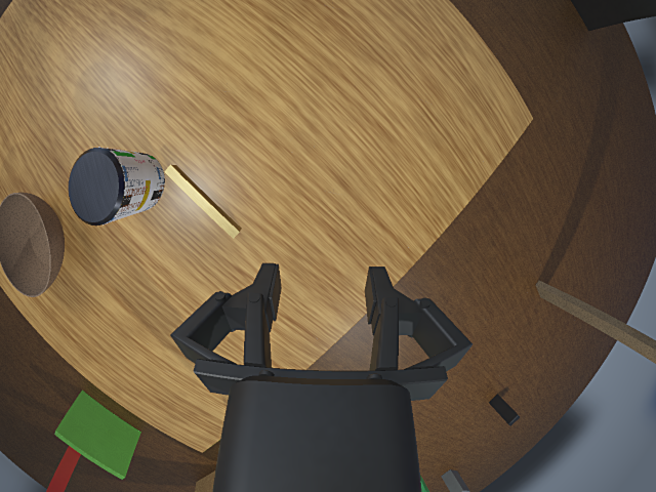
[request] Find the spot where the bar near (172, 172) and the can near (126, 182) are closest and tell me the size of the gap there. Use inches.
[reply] Around 0.3 inches.
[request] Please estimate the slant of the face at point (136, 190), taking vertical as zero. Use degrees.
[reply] Around 0 deg.
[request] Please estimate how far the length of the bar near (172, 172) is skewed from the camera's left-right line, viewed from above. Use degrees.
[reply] Around 46 deg.
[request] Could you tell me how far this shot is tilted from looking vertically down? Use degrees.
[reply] Around 18 deg.
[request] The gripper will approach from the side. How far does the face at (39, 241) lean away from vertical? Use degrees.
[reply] Around 90 deg.
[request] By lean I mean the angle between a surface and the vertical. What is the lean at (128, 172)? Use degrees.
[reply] Around 0 deg.
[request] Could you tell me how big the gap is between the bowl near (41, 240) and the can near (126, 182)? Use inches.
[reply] Around 3.8 inches.
